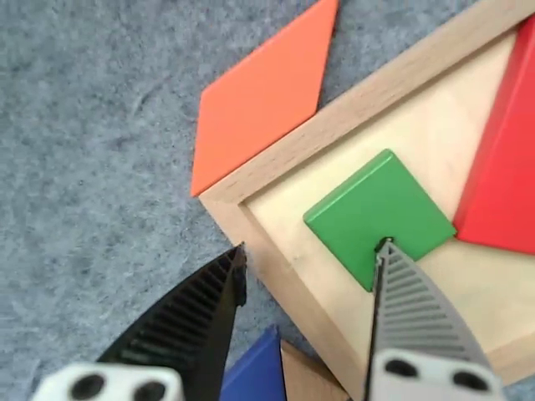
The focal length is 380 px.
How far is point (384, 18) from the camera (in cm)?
11.2
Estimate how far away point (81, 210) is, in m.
0.137
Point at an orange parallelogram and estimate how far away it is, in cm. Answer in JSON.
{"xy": [258, 91], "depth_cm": 11.2}
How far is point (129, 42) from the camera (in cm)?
11.9
